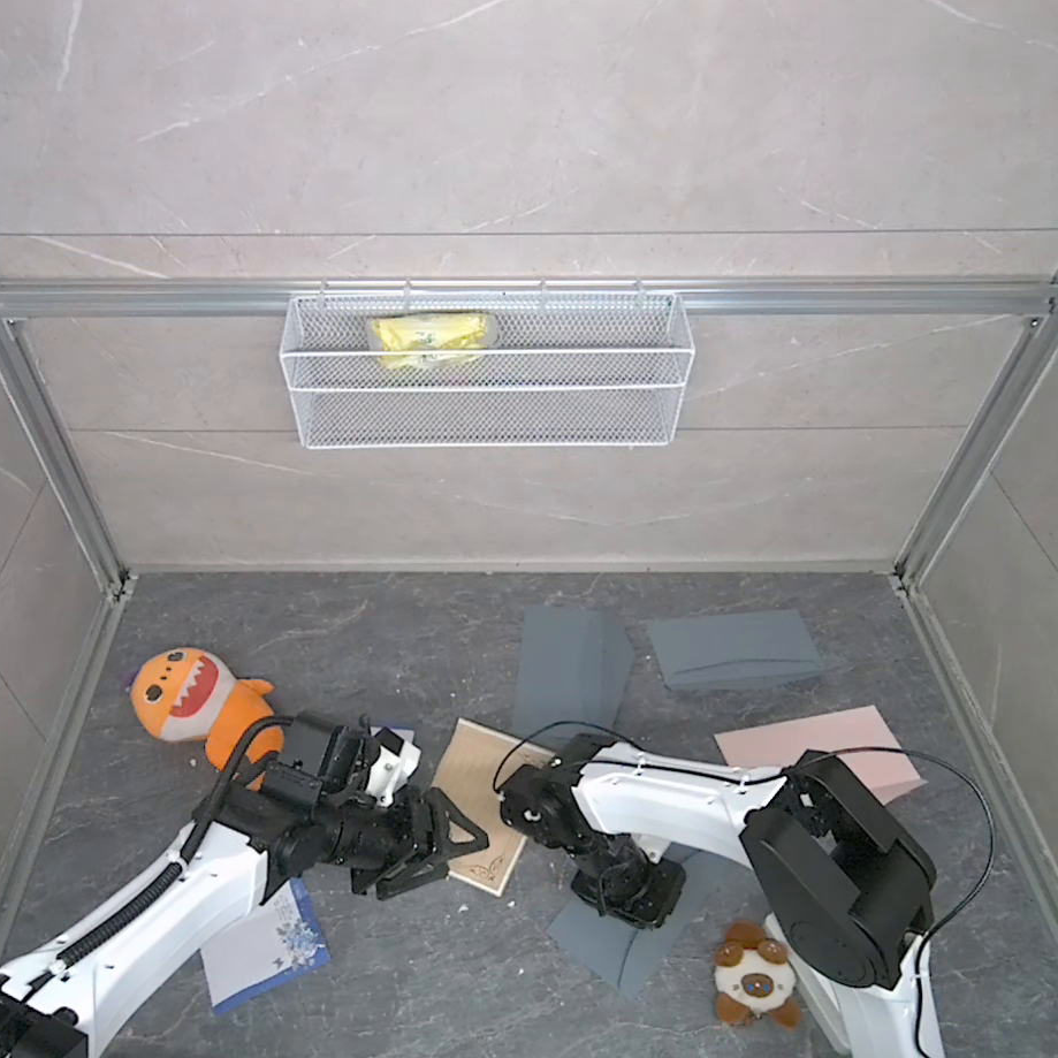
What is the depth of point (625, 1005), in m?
0.849
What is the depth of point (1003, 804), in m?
1.045
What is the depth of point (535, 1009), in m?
0.843
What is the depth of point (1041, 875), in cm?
98.7
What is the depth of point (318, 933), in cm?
88.8
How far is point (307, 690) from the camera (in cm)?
110.2
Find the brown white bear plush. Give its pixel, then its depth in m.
(756, 977), 0.829 m
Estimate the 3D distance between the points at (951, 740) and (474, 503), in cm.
69.2
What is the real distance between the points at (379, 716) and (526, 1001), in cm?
38.9
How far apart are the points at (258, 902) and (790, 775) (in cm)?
37.9
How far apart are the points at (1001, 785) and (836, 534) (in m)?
0.404
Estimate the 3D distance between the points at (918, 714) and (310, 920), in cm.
79.3
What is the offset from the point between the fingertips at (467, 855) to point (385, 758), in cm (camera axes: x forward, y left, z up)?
-1.1, 7.8, 9.5
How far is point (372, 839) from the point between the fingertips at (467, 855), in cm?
12.5
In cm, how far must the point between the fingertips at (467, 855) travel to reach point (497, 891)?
13.7
